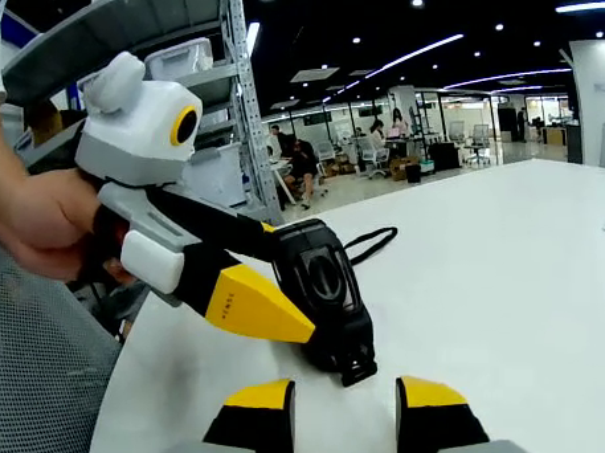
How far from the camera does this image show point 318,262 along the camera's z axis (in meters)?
0.159

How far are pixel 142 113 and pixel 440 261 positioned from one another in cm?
28.3

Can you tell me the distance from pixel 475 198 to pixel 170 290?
0.495m

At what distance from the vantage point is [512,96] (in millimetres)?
4596

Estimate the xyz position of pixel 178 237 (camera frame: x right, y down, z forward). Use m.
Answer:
(-0.061, 0.004, 0.127)

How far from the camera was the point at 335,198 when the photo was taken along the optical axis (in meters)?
4.178

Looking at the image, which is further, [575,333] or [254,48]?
[254,48]

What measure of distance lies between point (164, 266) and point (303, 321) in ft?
0.225

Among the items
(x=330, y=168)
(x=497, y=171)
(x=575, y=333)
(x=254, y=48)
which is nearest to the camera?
(x=575, y=333)

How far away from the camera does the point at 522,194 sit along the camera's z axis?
0.398 metres

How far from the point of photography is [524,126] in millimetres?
4444

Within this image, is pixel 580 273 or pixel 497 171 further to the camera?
pixel 497 171

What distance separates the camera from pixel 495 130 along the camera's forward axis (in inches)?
188.37

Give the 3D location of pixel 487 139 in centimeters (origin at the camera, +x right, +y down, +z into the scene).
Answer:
(363.4, -185.3, 452.8)

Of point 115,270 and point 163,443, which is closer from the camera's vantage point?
point 163,443

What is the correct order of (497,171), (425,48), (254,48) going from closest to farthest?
(497,171), (254,48), (425,48)

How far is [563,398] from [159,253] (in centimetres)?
21.4

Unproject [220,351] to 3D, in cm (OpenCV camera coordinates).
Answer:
(-7.2, 10.2, 21.0)

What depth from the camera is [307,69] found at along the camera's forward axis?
4.886m

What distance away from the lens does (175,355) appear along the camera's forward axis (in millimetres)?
216

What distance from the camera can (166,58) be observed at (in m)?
0.944

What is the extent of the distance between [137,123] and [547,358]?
0.276 m

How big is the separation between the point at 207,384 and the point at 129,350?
0.136 m
